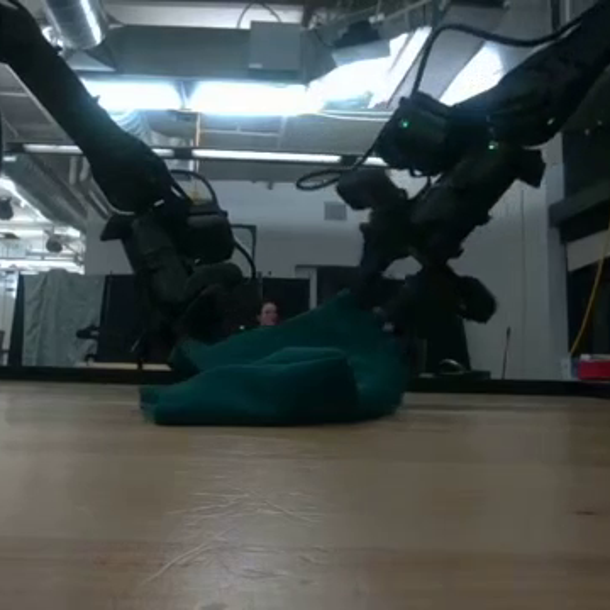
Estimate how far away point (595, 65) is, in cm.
48.1
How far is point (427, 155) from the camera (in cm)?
53.3
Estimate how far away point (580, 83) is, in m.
0.481
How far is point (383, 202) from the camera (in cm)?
47.5
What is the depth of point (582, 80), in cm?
47.8
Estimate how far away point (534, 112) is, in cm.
48.1
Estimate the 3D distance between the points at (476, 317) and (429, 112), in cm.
20.5
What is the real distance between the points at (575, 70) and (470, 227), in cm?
15.3
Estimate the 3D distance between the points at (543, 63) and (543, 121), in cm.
4.9
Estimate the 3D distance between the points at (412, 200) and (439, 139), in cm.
6.1
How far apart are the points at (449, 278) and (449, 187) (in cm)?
8.8
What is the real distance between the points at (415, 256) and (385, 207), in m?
0.072
